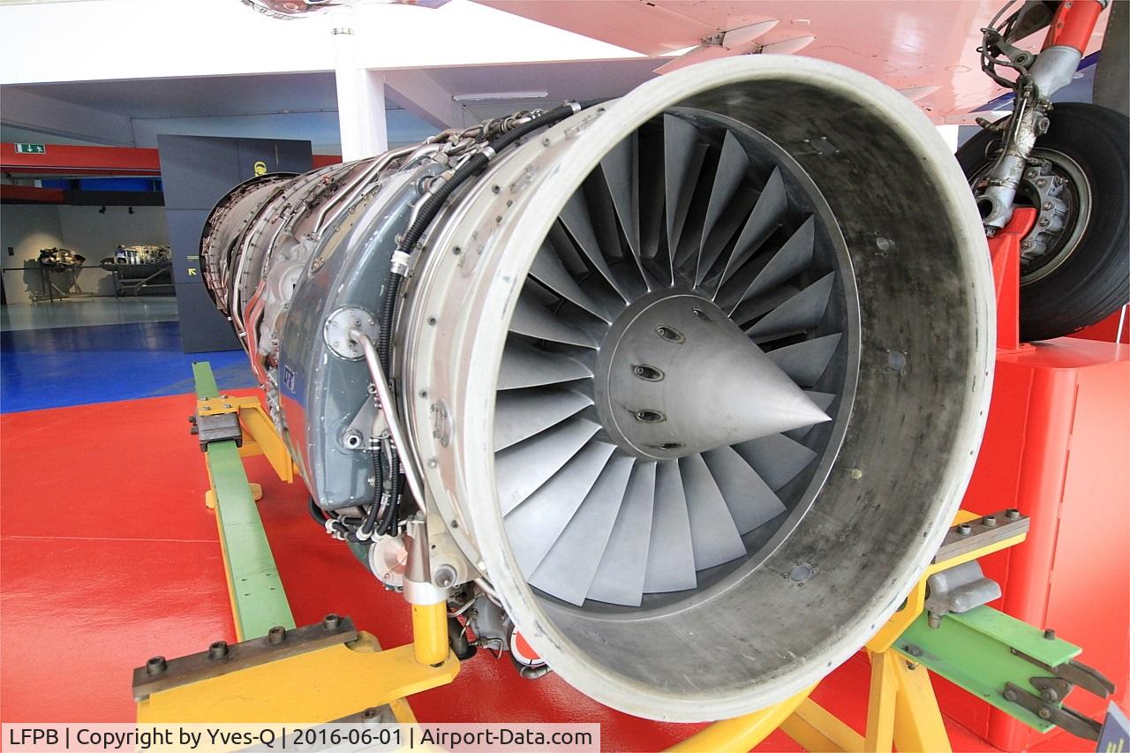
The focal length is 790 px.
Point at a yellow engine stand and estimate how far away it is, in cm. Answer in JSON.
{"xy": [433, 656], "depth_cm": 105.5}
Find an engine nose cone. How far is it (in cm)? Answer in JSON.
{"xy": [689, 381], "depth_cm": 101.8}
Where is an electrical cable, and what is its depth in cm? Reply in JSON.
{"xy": [410, 244], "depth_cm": 106.4}
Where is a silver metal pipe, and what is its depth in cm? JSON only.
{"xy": [390, 411], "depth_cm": 98.3}
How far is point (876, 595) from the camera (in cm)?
102.5
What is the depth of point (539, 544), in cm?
110.8
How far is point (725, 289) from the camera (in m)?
1.281
